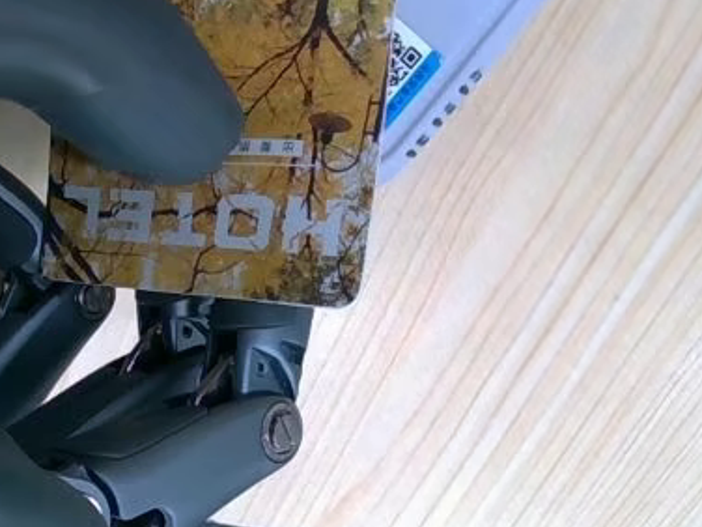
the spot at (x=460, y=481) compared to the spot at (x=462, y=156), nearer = The spot at (x=462, y=156)
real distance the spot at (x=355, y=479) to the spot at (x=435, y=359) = 1.8 in
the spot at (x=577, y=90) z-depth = 7.7 in
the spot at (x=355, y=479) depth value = 9.4 in
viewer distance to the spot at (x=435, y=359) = 8.9 in
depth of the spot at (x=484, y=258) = 8.4 in
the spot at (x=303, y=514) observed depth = 9.5 in
